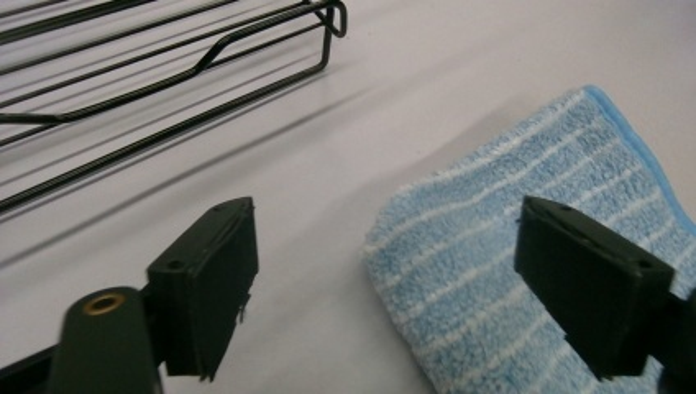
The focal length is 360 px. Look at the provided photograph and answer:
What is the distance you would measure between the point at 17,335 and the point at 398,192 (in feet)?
0.509

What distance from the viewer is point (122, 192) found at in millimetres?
163

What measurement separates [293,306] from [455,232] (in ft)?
0.239

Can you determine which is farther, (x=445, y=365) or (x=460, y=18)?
(x=460, y=18)

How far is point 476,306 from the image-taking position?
13.2 cm

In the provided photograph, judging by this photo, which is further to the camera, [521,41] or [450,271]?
[521,41]

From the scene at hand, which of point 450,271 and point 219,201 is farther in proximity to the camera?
point 219,201

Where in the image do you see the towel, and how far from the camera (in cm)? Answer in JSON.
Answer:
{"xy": [493, 189], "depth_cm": 15.4}

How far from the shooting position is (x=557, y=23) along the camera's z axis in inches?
10.19

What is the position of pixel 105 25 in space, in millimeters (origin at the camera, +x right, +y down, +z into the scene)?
(-145, -103, 211)

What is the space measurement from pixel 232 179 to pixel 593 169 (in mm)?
167

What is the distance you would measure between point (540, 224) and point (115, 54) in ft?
0.755

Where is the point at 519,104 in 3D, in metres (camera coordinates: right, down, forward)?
(0.104, -0.057, 0.215)

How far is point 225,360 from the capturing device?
136 millimetres

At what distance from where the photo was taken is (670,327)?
2.48 inches

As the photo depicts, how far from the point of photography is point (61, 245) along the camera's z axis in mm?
149

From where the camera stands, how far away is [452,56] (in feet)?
0.755

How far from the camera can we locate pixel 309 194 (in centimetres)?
17.3
